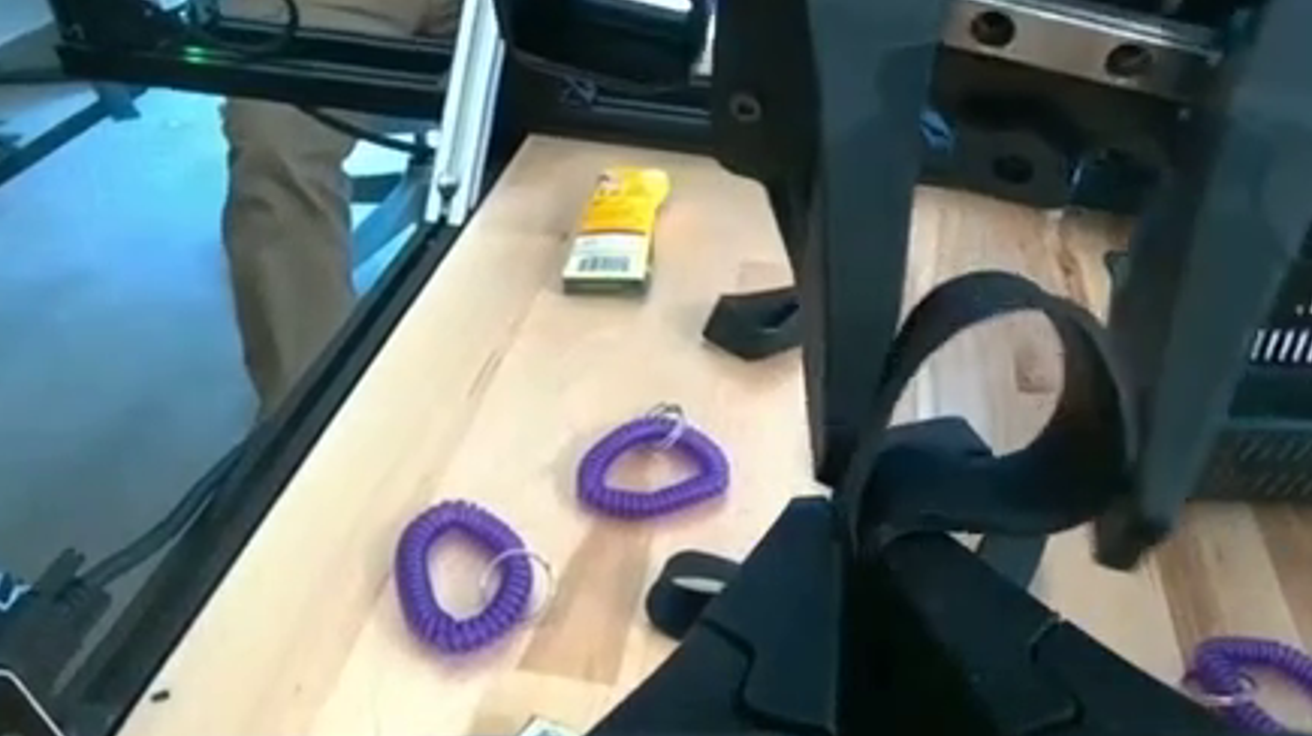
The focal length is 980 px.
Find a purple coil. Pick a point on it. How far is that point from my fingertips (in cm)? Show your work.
Where the fingertips would meet: at (864, 529), depth ≈ 10.9 cm
Purple coil: at (453, 634), depth ≈ 29.7 cm
Ahead = object depth − fingertip depth = 29.7 − 10.9 = 18.8 cm
Right of the fingertips ≈ -10.7 cm
Down from the fingertips ≈ 6.4 cm
Total distance = √(ahead² + right² + down²) = √(18.8² + (-10.7)² + 6.4²) = 22.6 cm
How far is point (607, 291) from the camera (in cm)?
45.7
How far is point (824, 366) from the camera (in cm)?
10.3
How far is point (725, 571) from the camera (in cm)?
31.7
